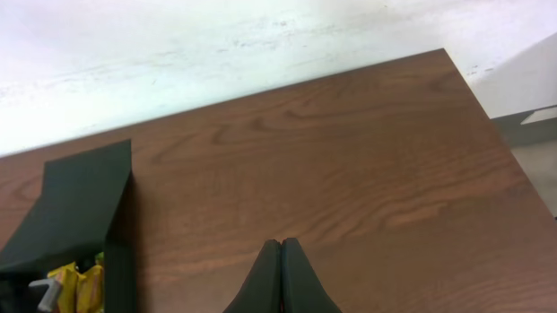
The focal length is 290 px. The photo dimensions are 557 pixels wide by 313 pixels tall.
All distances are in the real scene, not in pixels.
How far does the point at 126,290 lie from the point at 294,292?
537mm

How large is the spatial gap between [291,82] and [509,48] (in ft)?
1.815

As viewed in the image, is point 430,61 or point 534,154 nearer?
point 430,61

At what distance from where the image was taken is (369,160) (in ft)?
1.869

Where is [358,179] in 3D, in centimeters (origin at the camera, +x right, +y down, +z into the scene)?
(15.2, 4.4, 55.7)

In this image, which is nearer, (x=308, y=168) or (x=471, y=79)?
(x=308, y=168)

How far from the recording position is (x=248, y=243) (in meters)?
0.530

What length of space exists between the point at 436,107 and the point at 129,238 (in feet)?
2.199

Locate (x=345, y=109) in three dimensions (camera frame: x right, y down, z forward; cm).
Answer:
(14.4, -10.0, 62.4)

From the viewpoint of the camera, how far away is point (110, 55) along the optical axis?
0.519 metres

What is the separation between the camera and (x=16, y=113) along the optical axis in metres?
0.593

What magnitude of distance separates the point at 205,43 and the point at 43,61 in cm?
28.5

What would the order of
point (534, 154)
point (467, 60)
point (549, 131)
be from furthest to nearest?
point (534, 154) → point (549, 131) → point (467, 60)

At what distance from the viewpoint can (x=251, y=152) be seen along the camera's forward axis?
607 mm

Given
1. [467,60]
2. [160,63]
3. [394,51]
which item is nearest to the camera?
[160,63]

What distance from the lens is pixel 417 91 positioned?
625 mm

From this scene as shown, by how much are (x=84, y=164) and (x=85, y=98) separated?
148 mm

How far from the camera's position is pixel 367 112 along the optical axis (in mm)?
616

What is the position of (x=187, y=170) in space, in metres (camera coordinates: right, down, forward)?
(-0.190, 0.030, 0.605)

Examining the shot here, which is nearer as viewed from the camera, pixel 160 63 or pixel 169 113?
pixel 160 63

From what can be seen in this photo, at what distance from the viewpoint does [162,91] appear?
0.620 meters

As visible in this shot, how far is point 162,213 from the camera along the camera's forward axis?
0.571m

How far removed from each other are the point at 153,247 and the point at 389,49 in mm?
637
